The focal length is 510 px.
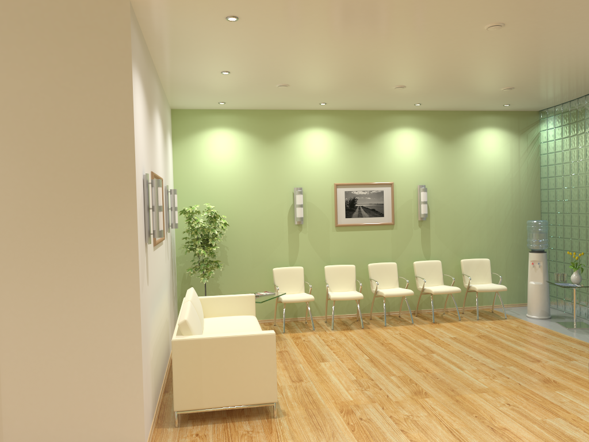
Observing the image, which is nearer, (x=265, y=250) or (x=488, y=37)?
(x=488, y=37)

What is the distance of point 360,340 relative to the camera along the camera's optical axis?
686cm

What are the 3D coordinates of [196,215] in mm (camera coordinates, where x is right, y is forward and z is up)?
(-1508, 7844, 84)

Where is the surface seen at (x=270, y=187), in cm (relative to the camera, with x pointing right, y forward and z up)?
(-38, 802, 52)

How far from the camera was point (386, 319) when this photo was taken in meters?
8.09

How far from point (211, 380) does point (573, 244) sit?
6.33m

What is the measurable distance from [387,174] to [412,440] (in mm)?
5100

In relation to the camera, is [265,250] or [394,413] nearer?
[394,413]

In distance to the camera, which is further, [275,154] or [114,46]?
[275,154]

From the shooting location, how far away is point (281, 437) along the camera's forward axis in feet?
13.2

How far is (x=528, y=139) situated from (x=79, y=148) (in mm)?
7586

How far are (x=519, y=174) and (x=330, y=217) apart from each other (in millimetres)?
3388

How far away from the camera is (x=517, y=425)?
13.5 ft

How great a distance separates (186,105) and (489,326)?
18.1 feet

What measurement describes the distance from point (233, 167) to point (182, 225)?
1.18 metres

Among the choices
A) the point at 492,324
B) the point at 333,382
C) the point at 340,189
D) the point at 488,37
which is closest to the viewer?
the point at 488,37

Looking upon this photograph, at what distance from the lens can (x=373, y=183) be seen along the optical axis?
8.28 metres

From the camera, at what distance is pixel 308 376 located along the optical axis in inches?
215

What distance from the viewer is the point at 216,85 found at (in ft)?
20.8

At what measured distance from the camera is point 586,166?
24.8 ft

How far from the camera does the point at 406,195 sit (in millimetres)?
8405

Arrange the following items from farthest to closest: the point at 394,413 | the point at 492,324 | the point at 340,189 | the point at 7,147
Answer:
the point at 340,189
the point at 492,324
the point at 394,413
the point at 7,147

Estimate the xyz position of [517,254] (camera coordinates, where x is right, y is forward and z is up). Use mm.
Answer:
(3825, 8753, -577)
